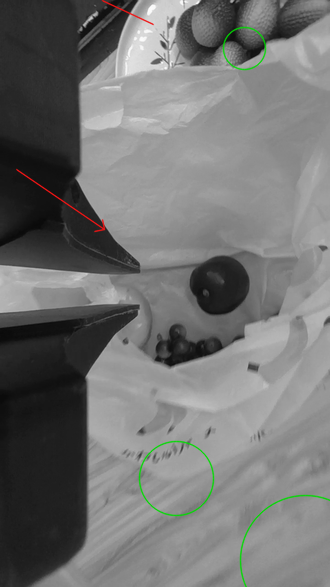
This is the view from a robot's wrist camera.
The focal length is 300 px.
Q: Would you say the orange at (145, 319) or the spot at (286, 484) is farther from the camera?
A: spot at (286, 484)
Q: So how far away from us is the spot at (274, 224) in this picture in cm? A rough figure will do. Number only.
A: 33
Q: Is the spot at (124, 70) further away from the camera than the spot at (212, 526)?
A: No.
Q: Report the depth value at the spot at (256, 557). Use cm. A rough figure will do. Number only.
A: 40
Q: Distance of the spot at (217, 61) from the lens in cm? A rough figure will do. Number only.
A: 27
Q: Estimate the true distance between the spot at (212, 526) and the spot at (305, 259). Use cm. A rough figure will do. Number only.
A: 40
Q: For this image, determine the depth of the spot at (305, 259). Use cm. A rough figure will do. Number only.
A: 20
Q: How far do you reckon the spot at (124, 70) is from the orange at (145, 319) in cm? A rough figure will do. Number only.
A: 28
